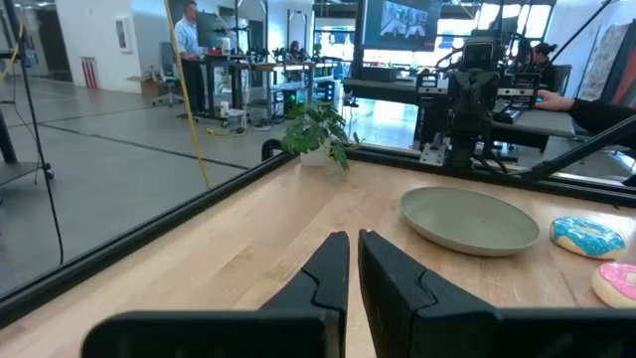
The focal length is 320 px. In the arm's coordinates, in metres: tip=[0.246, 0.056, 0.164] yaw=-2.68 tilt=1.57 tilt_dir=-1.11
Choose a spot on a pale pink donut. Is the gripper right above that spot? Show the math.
Pale pink donut: pixel (614, 274)
Spot straight below the gripper: below the picture
Gap right in the picture ≈ 0.319 m
Gap up in the picture ≈ 0.197 m
Picture right, in the arm's axes = (cos(yaw), sin(yaw)) = (cos(-2.68), sin(-2.68)) = (-0.895, -0.445)
Picture up, in the arm's axes = (-sin(yaw), cos(yaw)) = (0.445, -0.895)
Move = gap right × picture right + gap up × picture up = 0.319 × (-0.895, -0.445) + 0.197 × (0.445, -0.895) = (-0.198, -0.318) m
New position = tip + move = (0.246, 0.056) + (-0.198, -0.318) = (0.048, -0.262) m
Length of the move = √((-0.198)² + (-0.318)²) = 0.375 m
Lined up (within 0.02 m)? 0.375 ≥ 0.02, so no
